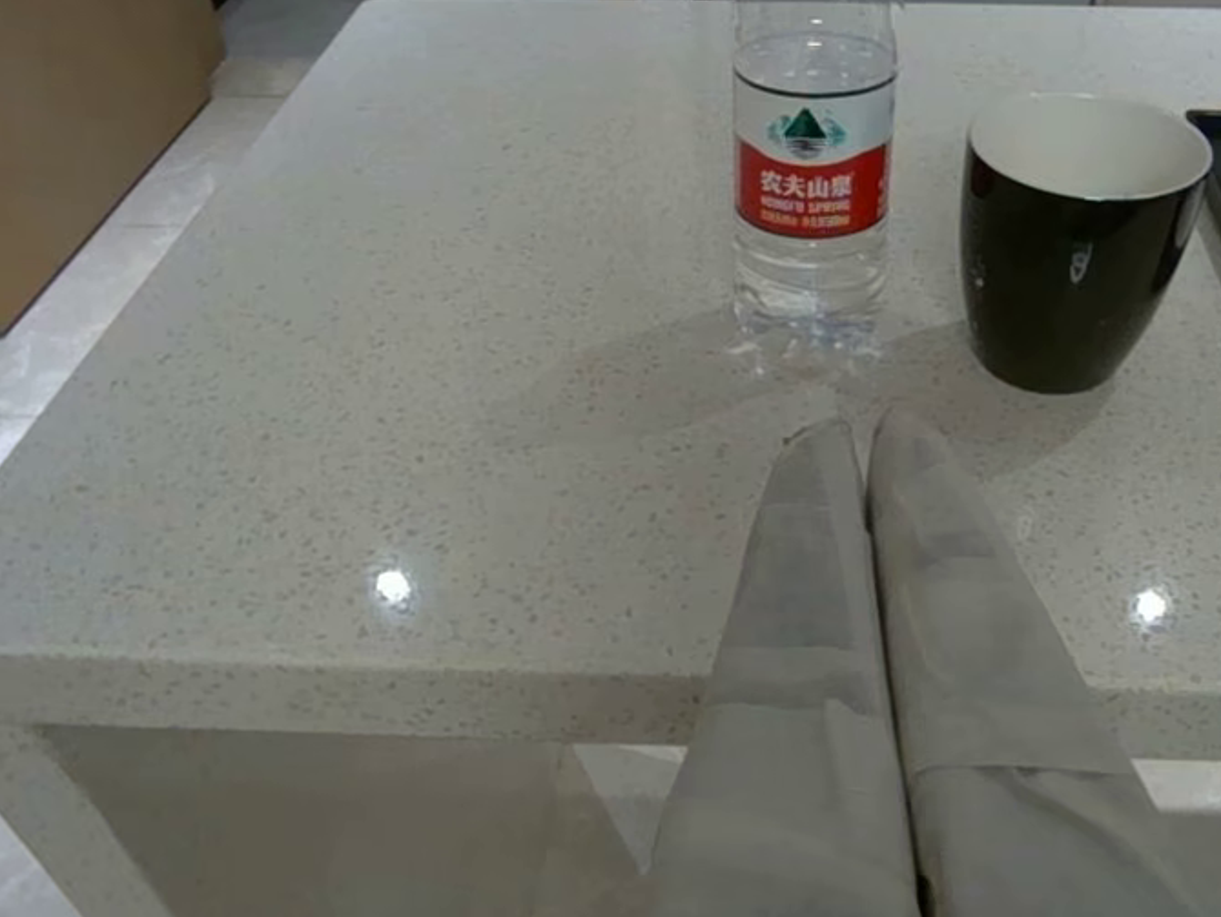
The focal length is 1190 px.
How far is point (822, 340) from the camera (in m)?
0.51
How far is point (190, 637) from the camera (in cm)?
39.3
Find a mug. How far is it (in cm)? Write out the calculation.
Location: (1087, 166)
Edges: (1070, 392), (1093, 96)
Span in the image = sqrt((1093 - 1070)^2 + (392 - 96)^2) = 297 px
True span ≈ 12.1 cm
Distance from the camera = focal length * true span / span in the image = 1190 * 12.1 / 297 = 48.5 cm
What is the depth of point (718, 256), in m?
0.57
